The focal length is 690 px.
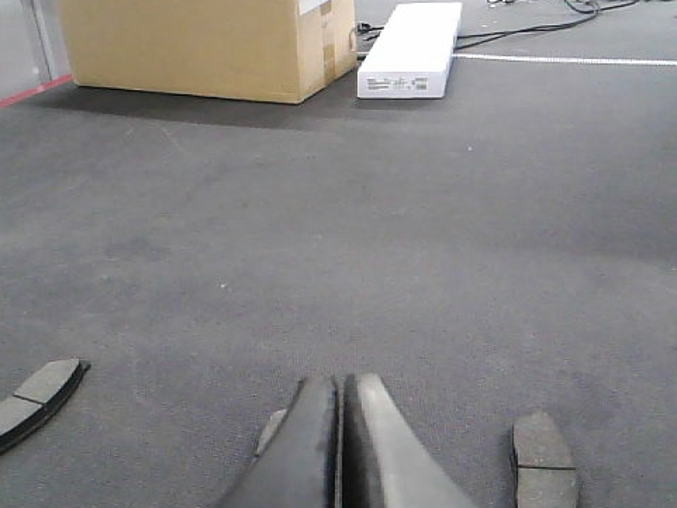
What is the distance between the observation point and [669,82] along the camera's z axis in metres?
1.119

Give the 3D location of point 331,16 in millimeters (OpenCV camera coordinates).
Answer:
(-12, -402, 1173)

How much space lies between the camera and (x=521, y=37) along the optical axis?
1.460 meters

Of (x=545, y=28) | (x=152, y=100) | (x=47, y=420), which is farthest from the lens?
(x=545, y=28)

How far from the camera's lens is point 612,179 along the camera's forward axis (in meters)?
0.803

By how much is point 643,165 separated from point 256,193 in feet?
1.512

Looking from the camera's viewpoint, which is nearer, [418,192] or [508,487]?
[508,487]

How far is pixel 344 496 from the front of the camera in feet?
0.350

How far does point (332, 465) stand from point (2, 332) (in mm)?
562

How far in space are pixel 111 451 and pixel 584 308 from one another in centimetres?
37.9

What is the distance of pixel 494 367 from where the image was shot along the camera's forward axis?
1.678 ft

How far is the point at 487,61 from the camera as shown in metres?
1.297

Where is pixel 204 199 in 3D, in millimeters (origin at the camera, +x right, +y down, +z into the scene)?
(-155, -64, 806)

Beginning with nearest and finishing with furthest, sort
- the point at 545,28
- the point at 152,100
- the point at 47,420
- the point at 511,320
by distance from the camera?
the point at 47,420 → the point at 511,320 → the point at 152,100 → the point at 545,28

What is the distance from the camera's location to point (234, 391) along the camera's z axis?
503 millimetres

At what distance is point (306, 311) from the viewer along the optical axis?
1.932 feet

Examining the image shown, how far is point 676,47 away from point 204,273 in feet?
3.529

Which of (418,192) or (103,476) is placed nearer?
(103,476)

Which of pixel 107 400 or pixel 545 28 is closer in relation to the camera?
pixel 107 400

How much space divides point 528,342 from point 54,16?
1216 millimetres

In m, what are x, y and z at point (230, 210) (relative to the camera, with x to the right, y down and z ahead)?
(-0.121, -0.049, 0.775)

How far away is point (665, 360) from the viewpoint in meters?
0.510

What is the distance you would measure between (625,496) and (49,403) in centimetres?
37.8
